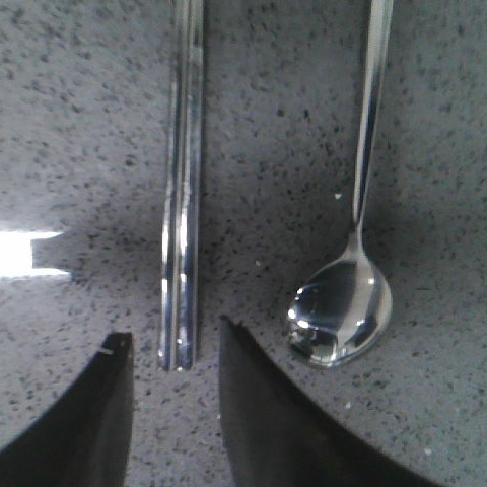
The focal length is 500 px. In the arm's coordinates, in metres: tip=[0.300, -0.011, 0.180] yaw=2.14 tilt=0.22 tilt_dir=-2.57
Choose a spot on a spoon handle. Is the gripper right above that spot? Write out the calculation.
Spoon handle: at (377, 63)
Where the gripper would land: (181, 295)
Offset right in the image ≈ 0.069 m
Offset up in the image ≈ 0.080 m
Image right, in the arm's axes = (cos(yaw), sin(yaw)) = (cos(2.14), sin(2.14)) = (-0.539, 0.842)
Image up, in the arm's axes = (-sin(yaw), cos(yaw)) = (-0.842, -0.539)
Move = offset right · image right + offset up · image up = 0.069 · (-0.539, 0.842) + 0.080 · (-0.842, -0.539) = (-0.105, 0.015) m
Goal = tip + move = (0.300, -0.011) + (-0.105, 0.015) = (0.195, 0.004) m
Distance to move = √((-0.105)² + 0.015²) = 0.106 m
Lined up (within 0.02 m)? 0.106 ≥ 0.02, so no
